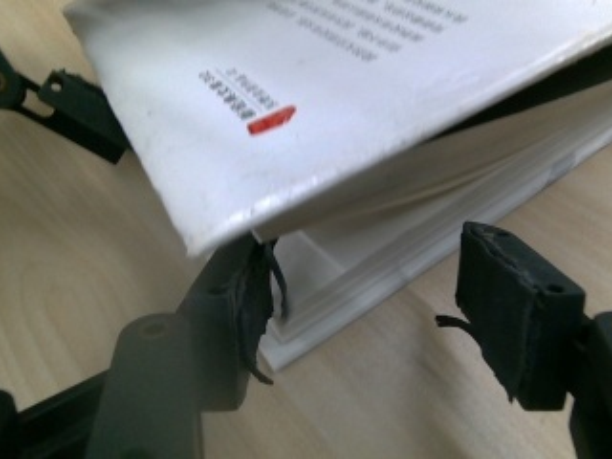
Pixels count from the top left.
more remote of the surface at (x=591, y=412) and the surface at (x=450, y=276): the surface at (x=450, y=276)
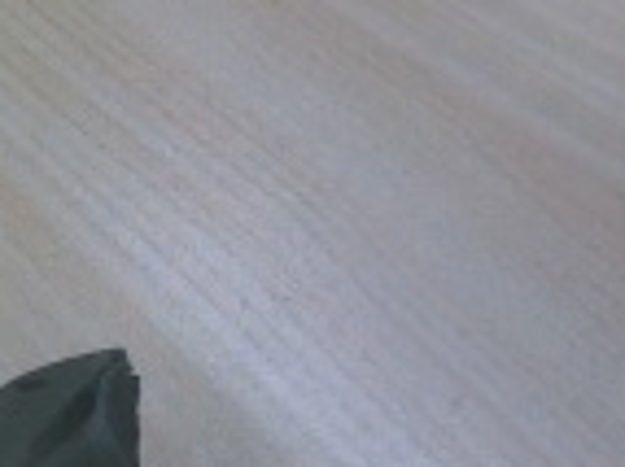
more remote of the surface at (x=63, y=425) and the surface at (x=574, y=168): the surface at (x=574, y=168)
